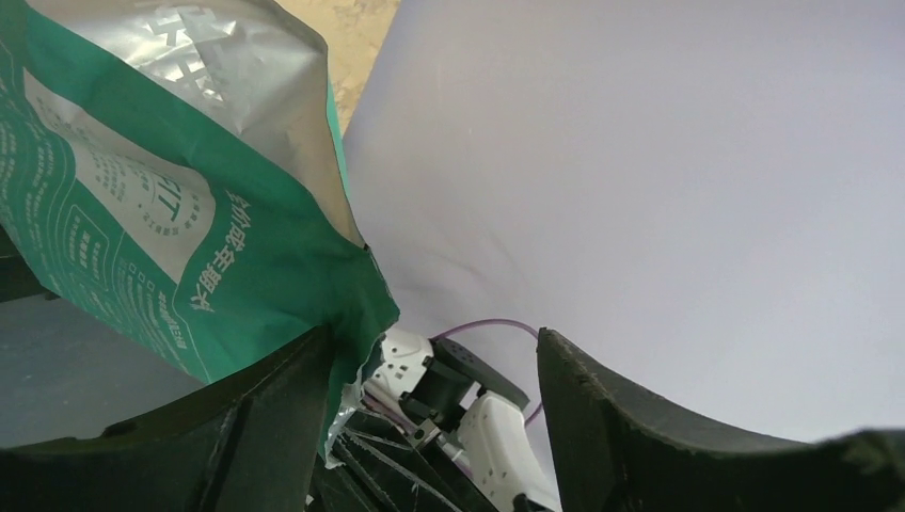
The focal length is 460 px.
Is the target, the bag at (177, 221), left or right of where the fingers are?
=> left
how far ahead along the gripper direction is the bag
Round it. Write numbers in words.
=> four centimetres
